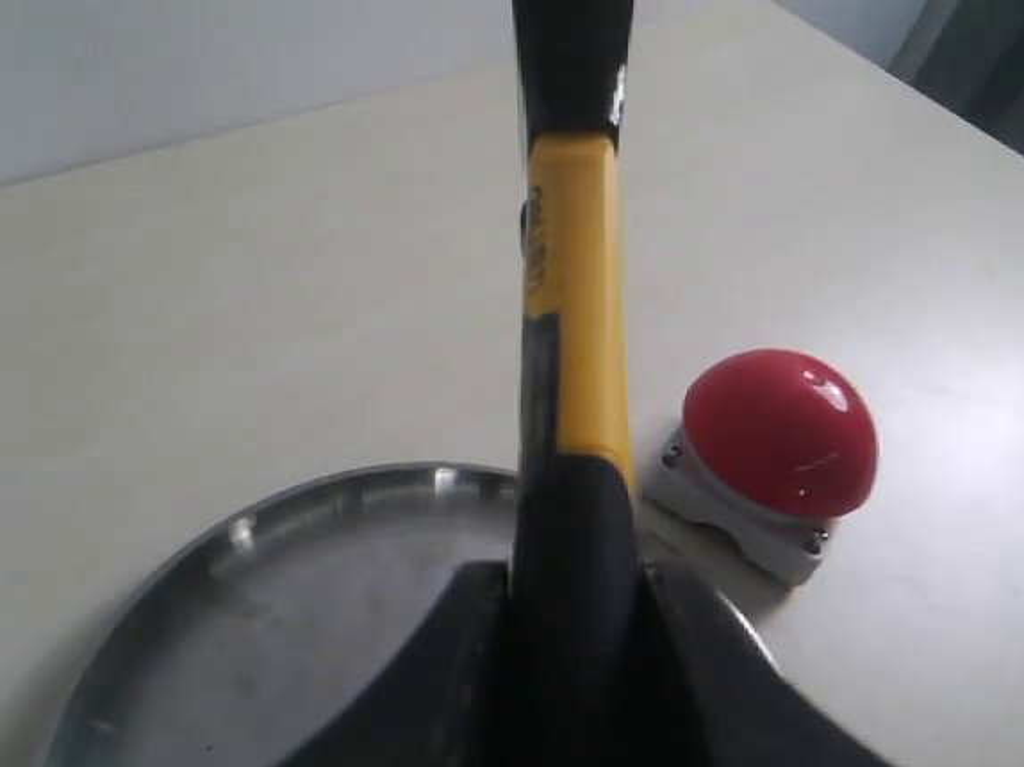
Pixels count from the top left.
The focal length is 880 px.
**I'd like to know the width of the red button located at (x=782, y=428).**
~79 mm.

**the depth at the red button located at (x=782, y=428)?**
~371 mm.

